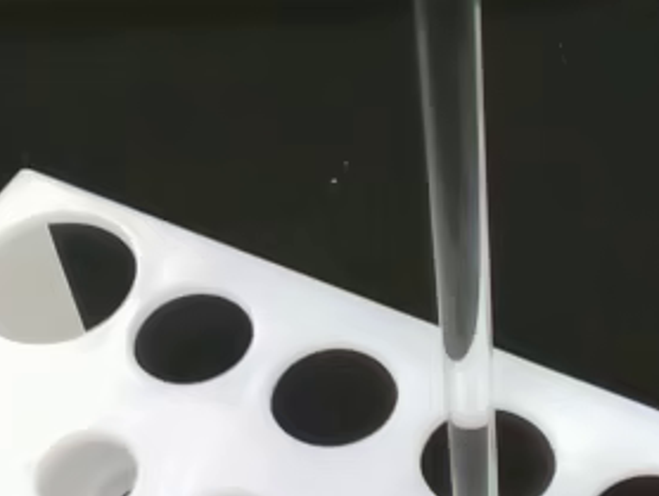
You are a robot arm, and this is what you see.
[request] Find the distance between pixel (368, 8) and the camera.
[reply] Maybe 440 mm.
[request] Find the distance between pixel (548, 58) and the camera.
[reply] Maybe 420 mm.
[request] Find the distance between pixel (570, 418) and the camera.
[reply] Maybe 237 mm.
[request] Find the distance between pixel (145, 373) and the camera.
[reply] Maybe 249 mm.
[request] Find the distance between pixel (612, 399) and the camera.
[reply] Maybe 238 mm.
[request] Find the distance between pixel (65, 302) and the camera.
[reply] Maybe 284 mm.
